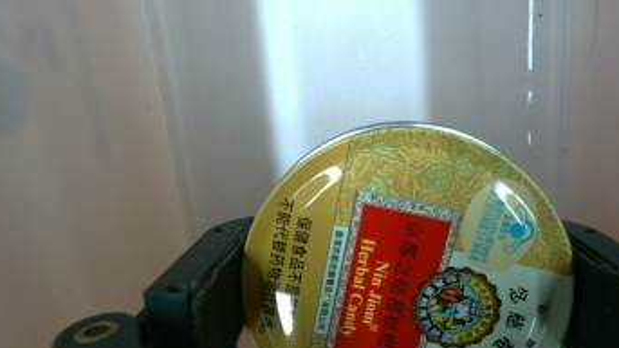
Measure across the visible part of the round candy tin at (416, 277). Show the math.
Real size ≈ 6.1 cm
Opposite edges: (244, 277), (571, 277)
Size in pixels = 571 − 244 = 327 px
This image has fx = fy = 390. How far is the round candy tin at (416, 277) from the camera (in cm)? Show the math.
Depth = focal length × real size / size in pixels = 390 × 6.1 / 327 = 7.3 cm
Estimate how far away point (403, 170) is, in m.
0.067
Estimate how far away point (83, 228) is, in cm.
15.1
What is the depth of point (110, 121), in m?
0.142
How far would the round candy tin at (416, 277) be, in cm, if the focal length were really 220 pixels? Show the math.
Depth = focal length × real size / size in pixels = 220 × 6.1 / 327 = 4.1 cm
